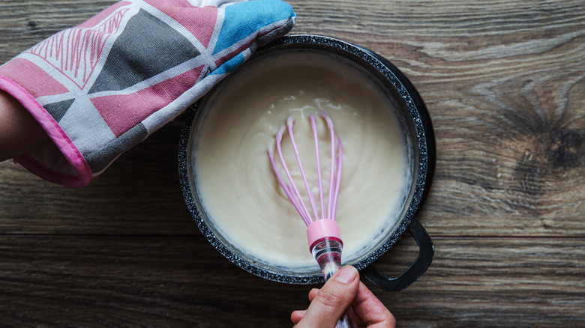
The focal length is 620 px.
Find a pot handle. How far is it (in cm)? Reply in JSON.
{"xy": [413, 268], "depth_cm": 47.3}
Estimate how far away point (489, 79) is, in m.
0.535
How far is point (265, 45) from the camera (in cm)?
48.5
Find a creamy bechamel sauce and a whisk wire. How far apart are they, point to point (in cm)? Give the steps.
Creamy bechamel sauce: pixel (251, 171), depth ≈ 52.4 cm
Whisk wire: pixel (292, 186), depth ≈ 50.5 cm
Gap in the image plane ≈ 3.7 cm
Depth gap = 52.4 − 50.5 = 1.9 cm
Distance = √(gap in the image plane² + depth gap²) = √(3.7² + 1.9²) = 4.2 cm
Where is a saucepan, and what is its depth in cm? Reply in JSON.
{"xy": [417, 168], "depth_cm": 47.9}
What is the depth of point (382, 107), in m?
0.515
